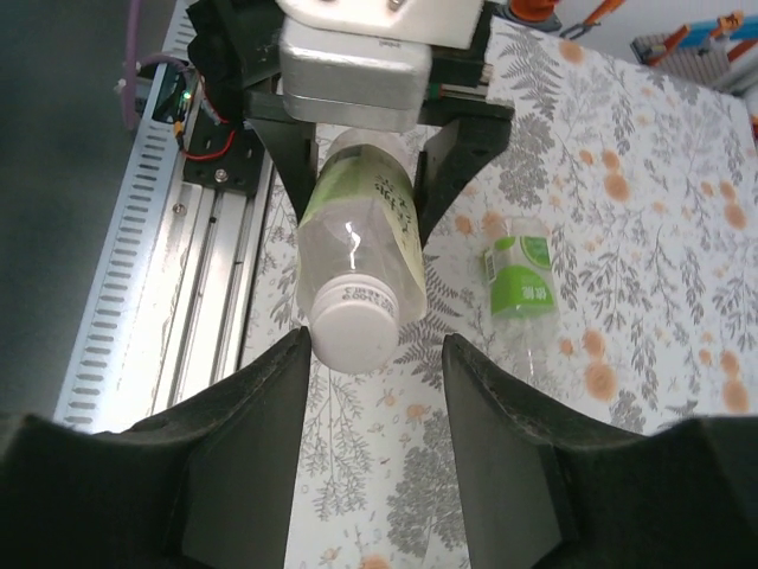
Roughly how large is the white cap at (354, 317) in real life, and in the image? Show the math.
Actual size ~ 3.3 cm
Edges: (354, 274), (354, 372)
Apparent size = 372 - 274 = 98 px
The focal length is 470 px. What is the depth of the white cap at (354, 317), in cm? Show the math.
Depth = focal length * actual size / apparent size = 470 * 3.3 / 98 = 15.8 cm
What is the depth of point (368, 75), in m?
0.127
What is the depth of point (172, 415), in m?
0.081
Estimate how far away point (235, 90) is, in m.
0.419
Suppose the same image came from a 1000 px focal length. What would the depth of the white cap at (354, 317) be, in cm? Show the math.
Depth = focal length * actual size / apparent size = 1000 * 3.3 / 98 = 33.7 cm
